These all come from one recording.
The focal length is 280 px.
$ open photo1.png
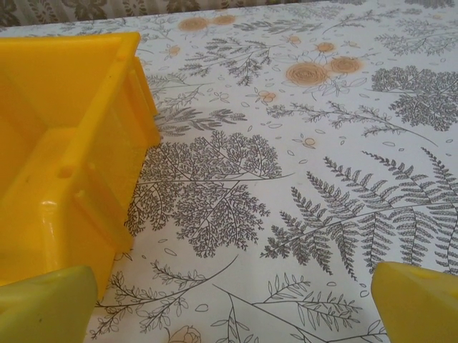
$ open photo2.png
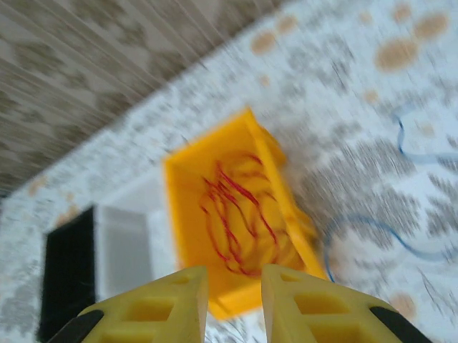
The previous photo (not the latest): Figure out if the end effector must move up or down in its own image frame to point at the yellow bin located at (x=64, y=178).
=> Up
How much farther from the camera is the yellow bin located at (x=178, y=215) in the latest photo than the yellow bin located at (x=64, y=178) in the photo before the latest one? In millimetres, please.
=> 175mm
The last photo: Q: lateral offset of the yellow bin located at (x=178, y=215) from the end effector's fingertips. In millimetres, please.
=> 55mm to the left
